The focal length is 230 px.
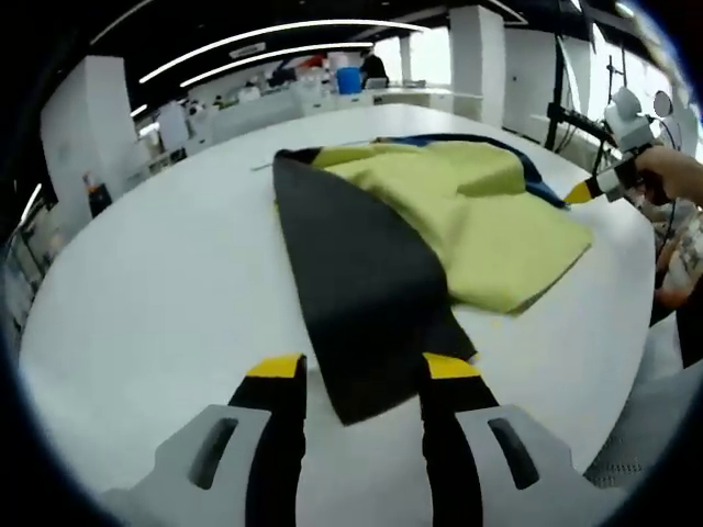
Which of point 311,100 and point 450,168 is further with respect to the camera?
point 311,100

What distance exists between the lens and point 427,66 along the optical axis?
3807 mm

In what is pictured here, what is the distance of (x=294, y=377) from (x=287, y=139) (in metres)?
0.63

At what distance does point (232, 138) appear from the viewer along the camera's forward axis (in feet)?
2.58

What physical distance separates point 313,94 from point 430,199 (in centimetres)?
238.8

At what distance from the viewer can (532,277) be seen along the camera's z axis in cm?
15.5

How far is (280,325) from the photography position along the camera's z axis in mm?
148

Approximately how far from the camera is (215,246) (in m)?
0.22

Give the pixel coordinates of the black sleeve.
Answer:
(357, 296)

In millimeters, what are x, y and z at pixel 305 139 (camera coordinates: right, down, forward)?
(-139, -298, 520)

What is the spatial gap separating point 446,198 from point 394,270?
140 mm

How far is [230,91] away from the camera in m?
3.98

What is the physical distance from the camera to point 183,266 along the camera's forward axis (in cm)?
20.4

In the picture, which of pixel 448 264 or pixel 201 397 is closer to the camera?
pixel 201 397

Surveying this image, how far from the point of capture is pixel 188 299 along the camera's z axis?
169 millimetres

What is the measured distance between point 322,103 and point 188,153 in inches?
56.92

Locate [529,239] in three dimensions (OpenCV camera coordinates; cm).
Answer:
(16.8, -1.9, 18.8)

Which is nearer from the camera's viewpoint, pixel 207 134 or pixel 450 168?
pixel 450 168
